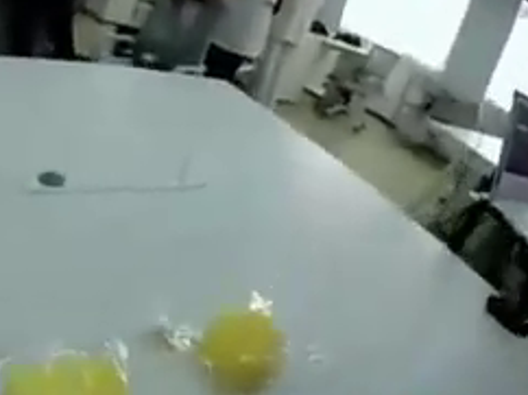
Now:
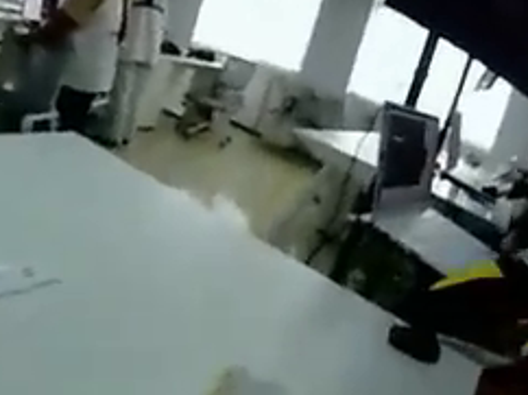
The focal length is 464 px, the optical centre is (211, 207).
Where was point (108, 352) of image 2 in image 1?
[243, 251]
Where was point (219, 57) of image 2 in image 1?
[365, 44]
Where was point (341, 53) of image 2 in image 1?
[482, 59]
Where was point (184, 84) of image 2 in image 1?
[328, 64]
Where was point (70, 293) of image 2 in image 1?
[215, 201]
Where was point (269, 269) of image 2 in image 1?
[392, 224]
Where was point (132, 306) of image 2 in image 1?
[268, 223]
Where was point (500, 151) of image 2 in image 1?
out of view
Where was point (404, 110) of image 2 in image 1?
out of view
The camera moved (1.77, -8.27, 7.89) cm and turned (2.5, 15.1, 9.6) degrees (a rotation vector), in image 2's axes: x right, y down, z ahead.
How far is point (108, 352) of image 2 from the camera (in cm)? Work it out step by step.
In image 1: (243, 251)
Lens distortion: too large to triangulate
Estimated depth ≈ 53.2 cm
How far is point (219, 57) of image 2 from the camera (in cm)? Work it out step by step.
In image 1: (365, 44)
Lens distortion: too large to triangulate
Estimated depth ≈ 502.4 cm
